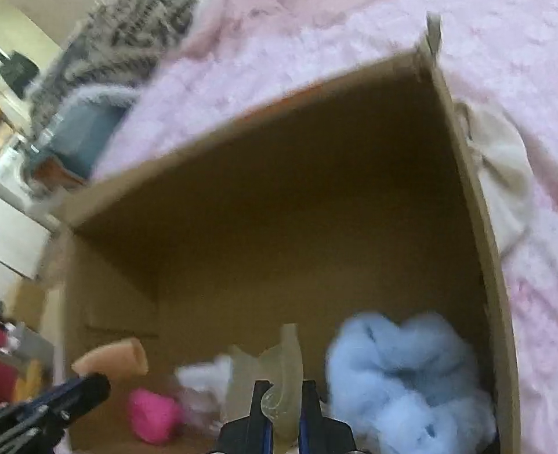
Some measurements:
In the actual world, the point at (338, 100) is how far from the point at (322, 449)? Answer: 146 mm.
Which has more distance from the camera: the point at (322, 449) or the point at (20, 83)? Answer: The point at (20, 83).
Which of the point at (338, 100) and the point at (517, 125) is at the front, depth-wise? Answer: The point at (338, 100).
